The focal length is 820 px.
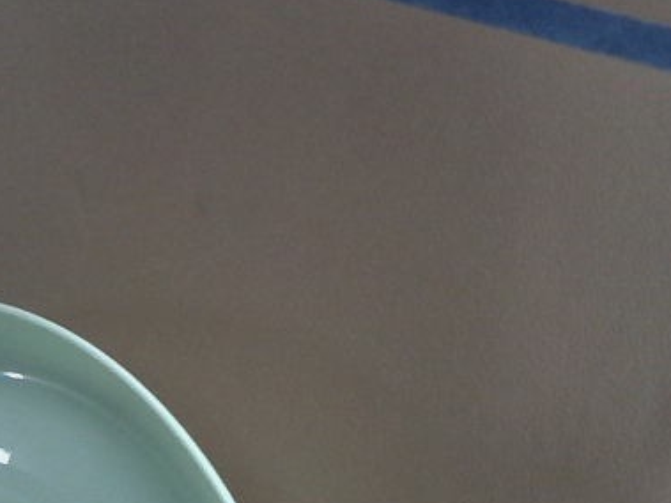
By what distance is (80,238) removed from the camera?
0.214 meters

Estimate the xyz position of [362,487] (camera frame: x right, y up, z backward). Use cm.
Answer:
(0.6, -5.5, -18.8)

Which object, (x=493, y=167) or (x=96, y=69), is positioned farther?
(x=96, y=69)

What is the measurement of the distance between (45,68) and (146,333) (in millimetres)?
81

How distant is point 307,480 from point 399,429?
0.025m

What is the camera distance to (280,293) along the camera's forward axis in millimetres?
201

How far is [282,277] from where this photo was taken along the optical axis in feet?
0.663

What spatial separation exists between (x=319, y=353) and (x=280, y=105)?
0.064 metres

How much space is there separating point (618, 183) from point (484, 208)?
30 mm

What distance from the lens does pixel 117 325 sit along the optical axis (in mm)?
208

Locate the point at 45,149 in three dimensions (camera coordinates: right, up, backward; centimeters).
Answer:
(-7.9, 2.8, -22.0)

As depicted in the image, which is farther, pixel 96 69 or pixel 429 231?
pixel 96 69

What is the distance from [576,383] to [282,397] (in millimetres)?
66

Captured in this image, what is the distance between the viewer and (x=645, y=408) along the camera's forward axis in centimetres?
18.4

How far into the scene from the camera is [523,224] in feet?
0.644

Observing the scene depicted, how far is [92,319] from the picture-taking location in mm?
209

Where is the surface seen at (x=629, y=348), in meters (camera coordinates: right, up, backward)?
(0.064, -0.021, -0.187)

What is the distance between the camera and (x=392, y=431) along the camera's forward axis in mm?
190

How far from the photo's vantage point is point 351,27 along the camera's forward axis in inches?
8.37

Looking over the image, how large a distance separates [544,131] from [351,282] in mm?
57
